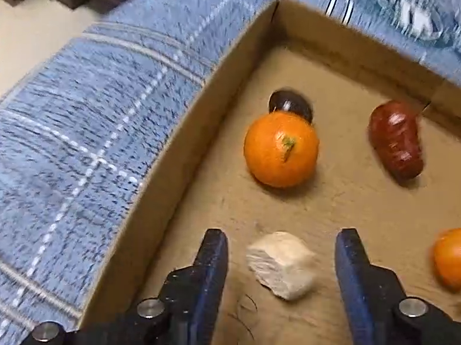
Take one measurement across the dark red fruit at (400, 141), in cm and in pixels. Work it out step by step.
True size ≈ 3.0 cm
Edge pixels: (371, 146), (420, 139)
Apparent size = sqrt((420 - 371)^2 + (146 - 139)^2) = 49 px
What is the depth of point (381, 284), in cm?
8.8
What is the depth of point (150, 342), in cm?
6.8
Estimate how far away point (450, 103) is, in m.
0.24
